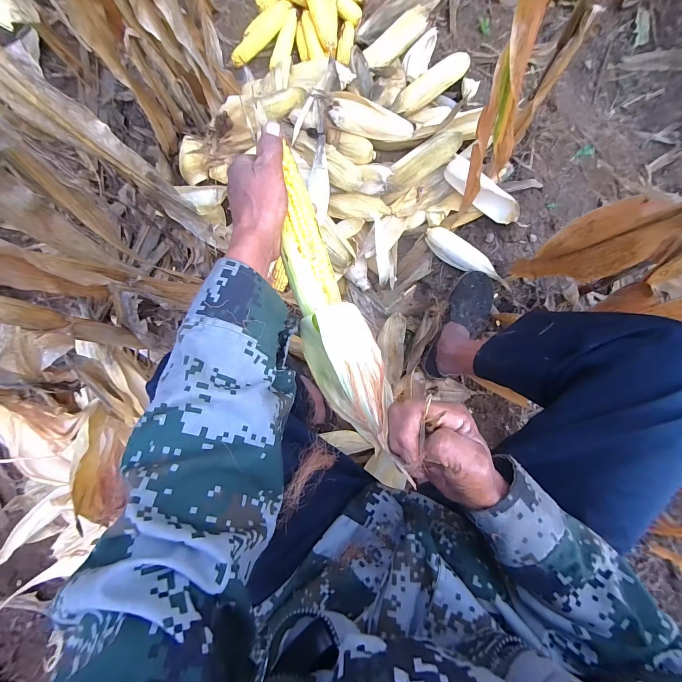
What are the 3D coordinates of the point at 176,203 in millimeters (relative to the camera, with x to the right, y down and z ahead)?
(-324, -270, 638)

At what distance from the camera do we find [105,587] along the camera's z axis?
0.632ft

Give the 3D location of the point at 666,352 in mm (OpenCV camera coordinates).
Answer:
(332, 12, 331)

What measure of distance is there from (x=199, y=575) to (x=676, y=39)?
1.628 metres

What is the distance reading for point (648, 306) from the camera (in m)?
0.495

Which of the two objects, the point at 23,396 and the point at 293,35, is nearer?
the point at 23,396

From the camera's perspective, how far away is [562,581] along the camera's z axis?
0.942ft

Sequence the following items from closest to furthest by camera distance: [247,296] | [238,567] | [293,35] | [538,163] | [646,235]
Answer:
[238,567]
[247,296]
[646,235]
[538,163]
[293,35]

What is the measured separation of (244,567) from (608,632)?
0.312 metres

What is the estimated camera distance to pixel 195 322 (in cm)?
29.5

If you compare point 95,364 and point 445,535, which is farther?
point 95,364

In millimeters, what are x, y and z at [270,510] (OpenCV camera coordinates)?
(-65, 157, 299)

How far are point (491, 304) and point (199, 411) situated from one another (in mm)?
725

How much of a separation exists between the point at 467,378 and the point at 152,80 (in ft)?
3.285

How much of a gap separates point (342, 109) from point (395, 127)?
151 mm

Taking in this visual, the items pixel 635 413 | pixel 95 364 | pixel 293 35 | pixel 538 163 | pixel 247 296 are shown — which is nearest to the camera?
pixel 247 296

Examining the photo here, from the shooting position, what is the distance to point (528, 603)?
0.303 metres

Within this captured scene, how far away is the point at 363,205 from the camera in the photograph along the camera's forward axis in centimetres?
81.4

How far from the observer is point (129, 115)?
0.997 m

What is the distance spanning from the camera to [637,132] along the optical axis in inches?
36.78

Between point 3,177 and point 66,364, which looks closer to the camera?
point 3,177

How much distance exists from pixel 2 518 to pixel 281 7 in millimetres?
1595

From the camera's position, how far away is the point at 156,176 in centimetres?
63.1
